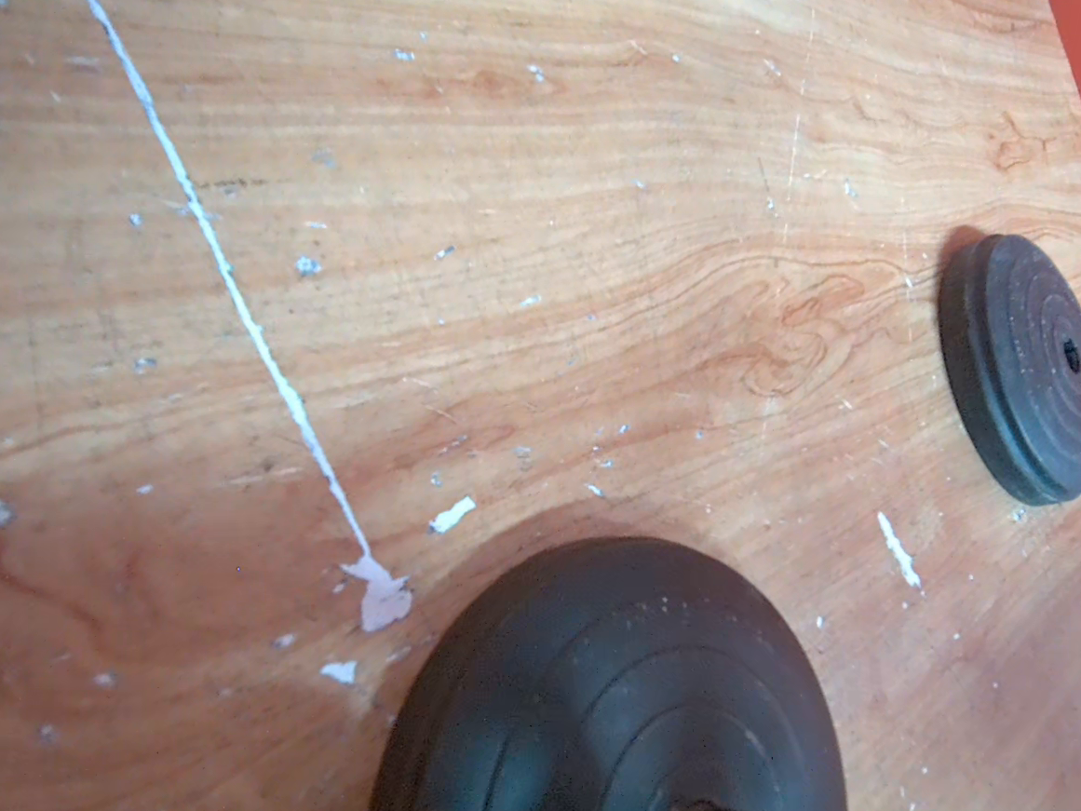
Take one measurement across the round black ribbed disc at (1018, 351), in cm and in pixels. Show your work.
True size ≈ 10.3 cm
Opposite edges: (982, 239), (1066, 500)
Size in the image = √((1066 − 982)² + (500 − 239)²) = 274 px
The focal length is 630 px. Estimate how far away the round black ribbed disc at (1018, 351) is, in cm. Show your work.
Distance from the camera = focal length × true size ÷ size in the image = 630 × 10.3 ÷ 274 = 23.7 cm
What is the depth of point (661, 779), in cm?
11.0
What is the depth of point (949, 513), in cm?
22.6
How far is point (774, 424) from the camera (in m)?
0.18
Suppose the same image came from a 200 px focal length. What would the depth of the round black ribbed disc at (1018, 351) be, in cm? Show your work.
Distance from the camera = focal length × true size ÷ size in the image = 200 × 10.3 ÷ 274 = 7.5 cm
